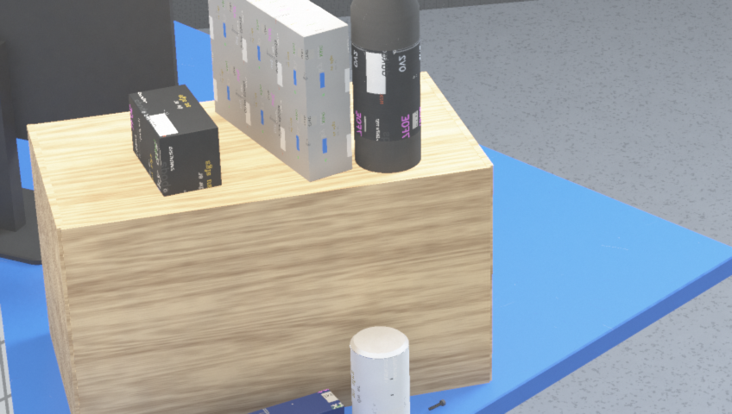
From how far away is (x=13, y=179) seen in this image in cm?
281.7

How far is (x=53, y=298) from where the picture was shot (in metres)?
2.471

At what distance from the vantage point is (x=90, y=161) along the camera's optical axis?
7.902 ft

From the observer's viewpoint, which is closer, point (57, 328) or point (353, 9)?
point (353, 9)

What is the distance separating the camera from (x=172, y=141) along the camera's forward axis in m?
2.300

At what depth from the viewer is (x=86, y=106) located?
272.9 centimetres

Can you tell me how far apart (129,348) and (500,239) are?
649 millimetres

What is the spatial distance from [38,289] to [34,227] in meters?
0.153

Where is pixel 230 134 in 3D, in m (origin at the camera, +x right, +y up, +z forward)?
(-0.159, 0.084, 2.461)

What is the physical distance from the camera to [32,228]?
2.855 m

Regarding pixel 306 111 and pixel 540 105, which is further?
pixel 540 105

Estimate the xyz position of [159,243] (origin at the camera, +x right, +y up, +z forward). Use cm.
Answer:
(-22.6, -4.0, 230.6)

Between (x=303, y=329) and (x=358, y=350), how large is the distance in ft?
0.280

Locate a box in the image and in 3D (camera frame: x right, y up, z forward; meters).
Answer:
(175,140), at (-0.208, 0.073, 2.301)

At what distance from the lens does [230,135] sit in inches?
96.82

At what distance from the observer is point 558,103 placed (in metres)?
5.009

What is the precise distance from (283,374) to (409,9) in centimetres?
45.4
